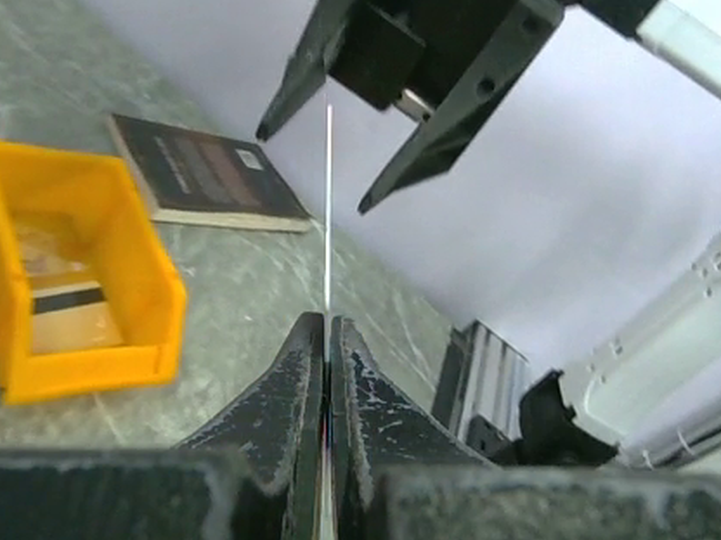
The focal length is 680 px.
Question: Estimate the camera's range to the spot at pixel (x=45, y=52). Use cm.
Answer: I'd estimate 70.1 cm.

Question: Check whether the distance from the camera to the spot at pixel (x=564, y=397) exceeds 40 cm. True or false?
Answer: true

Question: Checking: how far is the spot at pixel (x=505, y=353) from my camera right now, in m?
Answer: That's 0.912 m.

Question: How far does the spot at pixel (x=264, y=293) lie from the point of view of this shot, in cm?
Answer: Looks like 67.0 cm.

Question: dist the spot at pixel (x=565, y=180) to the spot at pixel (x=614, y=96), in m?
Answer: Approximately 0.110 m.

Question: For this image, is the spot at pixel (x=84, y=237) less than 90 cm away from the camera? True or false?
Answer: true

